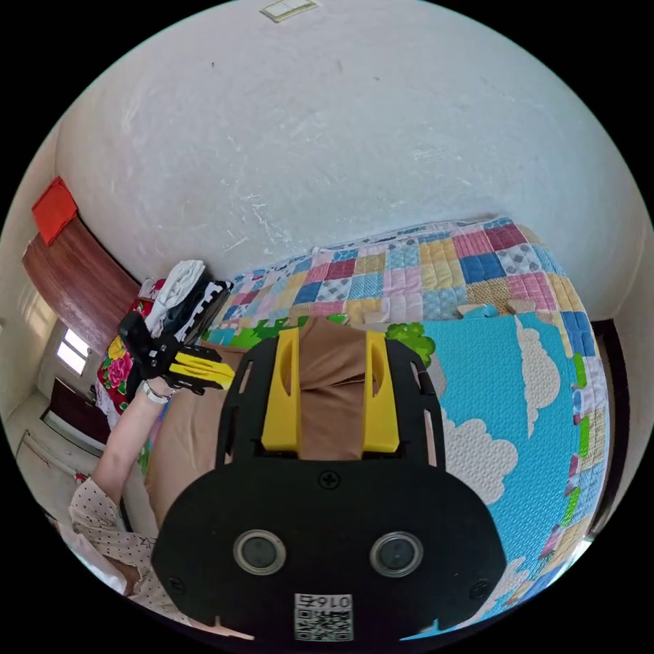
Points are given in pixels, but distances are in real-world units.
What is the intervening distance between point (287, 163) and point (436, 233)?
0.434 metres

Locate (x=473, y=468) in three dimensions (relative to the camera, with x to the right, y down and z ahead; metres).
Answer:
(0.153, 0.145, 0.138)

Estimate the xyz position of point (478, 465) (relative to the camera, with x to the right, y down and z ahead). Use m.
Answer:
(0.159, 0.143, 0.136)

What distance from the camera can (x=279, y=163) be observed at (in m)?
0.397

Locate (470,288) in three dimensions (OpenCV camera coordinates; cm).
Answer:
(24.7, -7.7, 28.0)

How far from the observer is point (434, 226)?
41.3 centimetres

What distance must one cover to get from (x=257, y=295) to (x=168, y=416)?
1.887ft

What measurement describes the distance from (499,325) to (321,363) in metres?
0.280

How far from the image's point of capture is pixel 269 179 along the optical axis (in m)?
0.445

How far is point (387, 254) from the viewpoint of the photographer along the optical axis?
451 mm

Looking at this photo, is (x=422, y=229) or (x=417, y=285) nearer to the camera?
(x=417, y=285)

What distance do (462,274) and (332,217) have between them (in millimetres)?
404

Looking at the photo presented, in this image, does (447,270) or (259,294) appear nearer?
(447,270)

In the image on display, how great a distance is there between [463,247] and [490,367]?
28.1 centimetres

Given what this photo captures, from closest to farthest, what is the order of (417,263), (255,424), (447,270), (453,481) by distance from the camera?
(453,481) < (255,424) < (447,270) < (417,263)

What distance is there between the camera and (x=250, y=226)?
61.7 cm

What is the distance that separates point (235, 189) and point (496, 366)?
793 millimetres

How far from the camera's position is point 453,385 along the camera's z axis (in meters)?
0.205

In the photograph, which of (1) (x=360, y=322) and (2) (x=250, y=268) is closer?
(1) (x=360, y=322)

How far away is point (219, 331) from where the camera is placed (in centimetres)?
66.3

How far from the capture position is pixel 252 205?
1.755 feet

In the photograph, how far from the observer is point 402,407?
70 millimetres

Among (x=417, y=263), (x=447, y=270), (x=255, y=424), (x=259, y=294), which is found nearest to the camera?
(x=255, y=424)
